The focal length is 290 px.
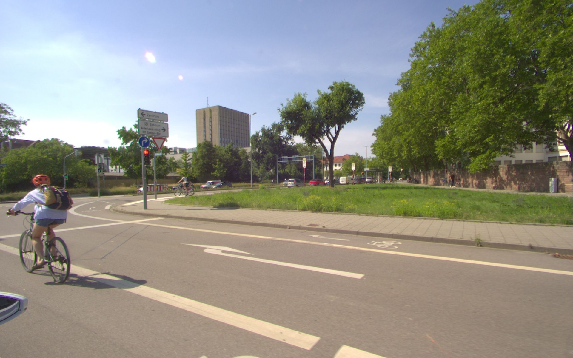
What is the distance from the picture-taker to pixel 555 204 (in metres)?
13.6

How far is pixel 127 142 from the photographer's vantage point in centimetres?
5636

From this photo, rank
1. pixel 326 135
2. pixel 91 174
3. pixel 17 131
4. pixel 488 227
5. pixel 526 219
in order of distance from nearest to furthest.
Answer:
pixel 488 227, pixel 526 219, pixel 326 135, pixel 91 174, pixel 17 131

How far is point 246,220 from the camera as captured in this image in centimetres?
1124

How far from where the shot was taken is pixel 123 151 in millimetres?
55991

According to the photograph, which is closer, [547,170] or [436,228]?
[436,228]

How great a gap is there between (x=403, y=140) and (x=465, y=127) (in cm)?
1561

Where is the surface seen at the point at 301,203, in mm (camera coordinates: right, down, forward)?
(687, 820, 13461)

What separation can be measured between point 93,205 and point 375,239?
19269 millimetres

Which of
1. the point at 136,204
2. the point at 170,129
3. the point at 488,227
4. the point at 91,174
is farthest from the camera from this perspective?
the point at 91,174

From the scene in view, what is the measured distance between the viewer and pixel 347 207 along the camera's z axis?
13012 millimetres

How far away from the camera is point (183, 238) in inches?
323

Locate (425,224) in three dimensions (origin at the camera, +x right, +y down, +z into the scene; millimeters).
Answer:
(4505, 1258, 9541)

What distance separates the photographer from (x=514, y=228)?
8.57 meters

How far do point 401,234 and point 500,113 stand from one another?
22.7 m

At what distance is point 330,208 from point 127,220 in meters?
8.62

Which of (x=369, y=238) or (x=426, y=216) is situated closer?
(x=369, y=238)

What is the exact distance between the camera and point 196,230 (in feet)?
32.0

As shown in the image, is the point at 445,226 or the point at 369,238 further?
the point at 445,226

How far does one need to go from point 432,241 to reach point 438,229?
130 cm

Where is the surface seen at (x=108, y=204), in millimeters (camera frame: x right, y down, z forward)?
(-12147, 1312, 19936)

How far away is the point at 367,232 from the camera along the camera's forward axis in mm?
8588

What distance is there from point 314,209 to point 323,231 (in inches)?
140
